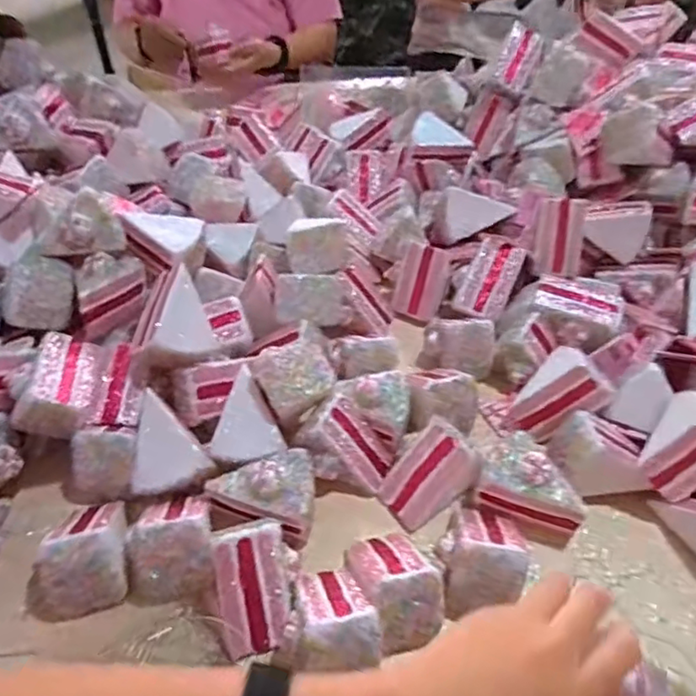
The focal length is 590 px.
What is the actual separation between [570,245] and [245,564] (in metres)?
0.482

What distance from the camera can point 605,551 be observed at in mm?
502

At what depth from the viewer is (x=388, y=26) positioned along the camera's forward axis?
2.614m

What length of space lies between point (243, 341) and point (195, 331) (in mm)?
58

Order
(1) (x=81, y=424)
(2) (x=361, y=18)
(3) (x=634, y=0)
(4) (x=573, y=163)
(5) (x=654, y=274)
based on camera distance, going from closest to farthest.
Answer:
(1) (x=81, y=424) < (5) (x=654, y=274) < (4) (x=573, y=163) < (3) (x=634, y=0) < (2) (x=361, y=18)

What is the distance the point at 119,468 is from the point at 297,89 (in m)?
0.819

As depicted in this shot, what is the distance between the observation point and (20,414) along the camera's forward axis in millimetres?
488

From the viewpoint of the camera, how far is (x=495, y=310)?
0.644 metres

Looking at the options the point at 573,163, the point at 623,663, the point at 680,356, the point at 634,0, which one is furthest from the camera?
the point at 634,0

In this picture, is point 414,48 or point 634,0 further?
point 414,48

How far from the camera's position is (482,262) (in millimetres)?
648

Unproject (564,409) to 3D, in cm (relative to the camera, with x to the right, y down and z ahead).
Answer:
(20.0, 5.7, 54.9)

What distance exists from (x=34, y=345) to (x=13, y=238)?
137 millimetres

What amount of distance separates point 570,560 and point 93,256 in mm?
507

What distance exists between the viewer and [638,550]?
504 millimetres

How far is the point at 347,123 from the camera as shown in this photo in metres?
0.942

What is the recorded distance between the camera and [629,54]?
82.8cm

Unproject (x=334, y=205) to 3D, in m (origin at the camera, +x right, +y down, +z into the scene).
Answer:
(-0.018, -0.180, 0.750)

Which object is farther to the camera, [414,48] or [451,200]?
[414,48]

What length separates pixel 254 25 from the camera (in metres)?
1.219

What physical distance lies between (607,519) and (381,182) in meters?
0.537

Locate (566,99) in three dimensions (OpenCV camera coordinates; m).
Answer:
(0.280, -0.319, 0.761)

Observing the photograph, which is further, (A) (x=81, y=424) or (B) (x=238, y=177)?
(B) (x=238, y=177)
